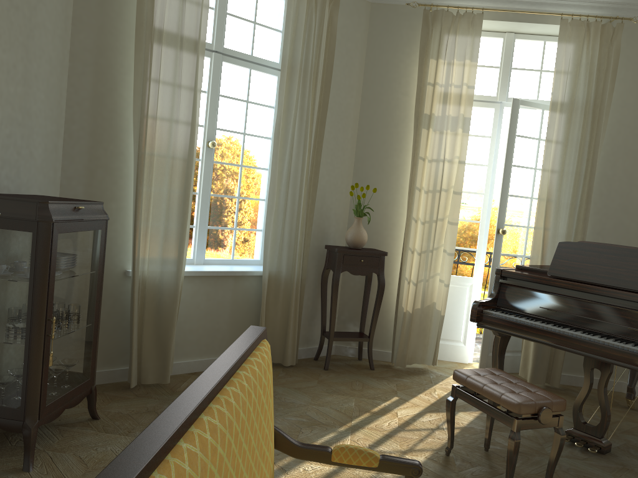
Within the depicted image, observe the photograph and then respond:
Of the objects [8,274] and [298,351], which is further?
[298,351]

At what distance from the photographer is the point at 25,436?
9.30ft

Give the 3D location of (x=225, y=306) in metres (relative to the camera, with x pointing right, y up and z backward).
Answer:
(-0.80, -0.58, -4.73)

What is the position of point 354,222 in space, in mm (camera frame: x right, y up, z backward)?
(333, 154, -5143)

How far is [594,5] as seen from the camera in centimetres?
508

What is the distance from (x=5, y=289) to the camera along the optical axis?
282 centimetres

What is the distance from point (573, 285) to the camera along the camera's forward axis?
3.76m

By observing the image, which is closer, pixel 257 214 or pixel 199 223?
pixel 199 223

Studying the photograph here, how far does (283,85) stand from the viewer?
4.63 m

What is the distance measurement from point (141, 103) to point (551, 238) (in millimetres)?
3718

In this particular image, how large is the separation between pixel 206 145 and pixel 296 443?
3.39 m

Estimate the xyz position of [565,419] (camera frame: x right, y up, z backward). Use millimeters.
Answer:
(1964, -1437, -4403)

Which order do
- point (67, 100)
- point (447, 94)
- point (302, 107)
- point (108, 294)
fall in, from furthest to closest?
point (447, 94)
point (302, 107)
point (108, 294)
point (67, 100)

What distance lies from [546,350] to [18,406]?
438cm

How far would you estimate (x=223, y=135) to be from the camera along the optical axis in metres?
4.88

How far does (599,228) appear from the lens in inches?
207

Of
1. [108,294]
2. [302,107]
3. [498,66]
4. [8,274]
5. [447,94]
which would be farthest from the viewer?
[498,66]

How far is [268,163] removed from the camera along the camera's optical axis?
17.1 feet

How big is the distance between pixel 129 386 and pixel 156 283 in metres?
0.80

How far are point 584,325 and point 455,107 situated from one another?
238 centimetres

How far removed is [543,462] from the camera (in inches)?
140

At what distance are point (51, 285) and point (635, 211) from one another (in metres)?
4.99
